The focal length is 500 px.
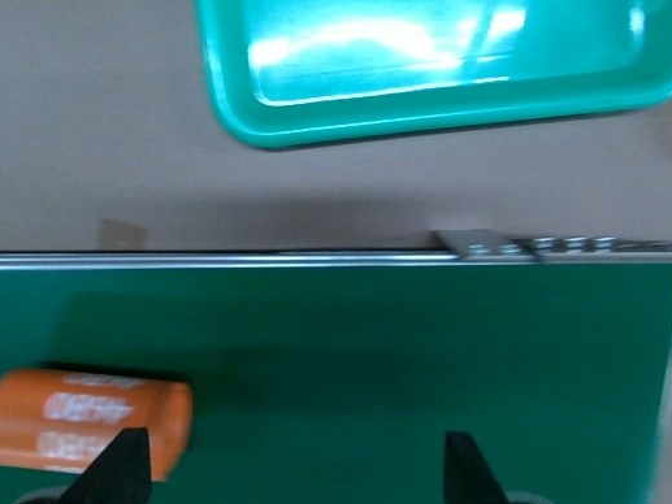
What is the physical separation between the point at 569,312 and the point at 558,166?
3.77 inches

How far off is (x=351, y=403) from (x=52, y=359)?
0.497 ft

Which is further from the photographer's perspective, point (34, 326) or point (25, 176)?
point (25, 176)

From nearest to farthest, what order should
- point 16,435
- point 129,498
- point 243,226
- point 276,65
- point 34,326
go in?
point 129,498
point 16,435
point 34,326
point 276,65
point 243,226

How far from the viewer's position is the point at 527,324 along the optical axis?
0.240 metres

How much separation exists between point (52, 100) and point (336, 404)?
0.769 feet

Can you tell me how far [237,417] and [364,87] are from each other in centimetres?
19.0

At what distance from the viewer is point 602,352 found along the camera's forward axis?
0.244 metres

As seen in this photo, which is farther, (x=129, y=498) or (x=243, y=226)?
(x=243, y=226)

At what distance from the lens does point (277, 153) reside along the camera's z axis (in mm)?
293

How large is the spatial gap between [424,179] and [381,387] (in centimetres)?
12.2

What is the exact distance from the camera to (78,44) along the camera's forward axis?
281 millimetres

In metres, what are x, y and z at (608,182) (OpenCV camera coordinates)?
(0.159, -0.041, 0.293)

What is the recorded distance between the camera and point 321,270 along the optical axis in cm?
23.5

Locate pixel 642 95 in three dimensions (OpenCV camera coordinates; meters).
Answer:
(0.157, -0.080, 0.257)

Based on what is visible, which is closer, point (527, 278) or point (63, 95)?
point (527, 278)

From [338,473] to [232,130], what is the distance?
18.9cm

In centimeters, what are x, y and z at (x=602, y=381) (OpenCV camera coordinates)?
(13.2, 6.4, 24.7)

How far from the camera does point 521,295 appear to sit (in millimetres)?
236

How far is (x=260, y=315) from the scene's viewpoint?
241 millimetres

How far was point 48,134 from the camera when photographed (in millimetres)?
293

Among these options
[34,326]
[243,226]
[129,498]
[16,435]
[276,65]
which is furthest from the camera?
[243,226]

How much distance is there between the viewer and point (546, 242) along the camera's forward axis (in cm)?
27.8
